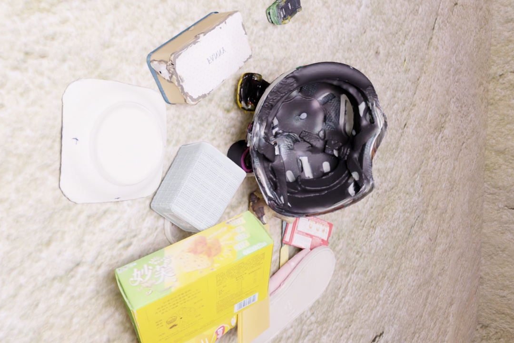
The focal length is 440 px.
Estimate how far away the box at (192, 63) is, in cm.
67.0
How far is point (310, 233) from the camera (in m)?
0.971
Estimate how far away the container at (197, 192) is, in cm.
65.8
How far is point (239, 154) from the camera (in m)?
0.767
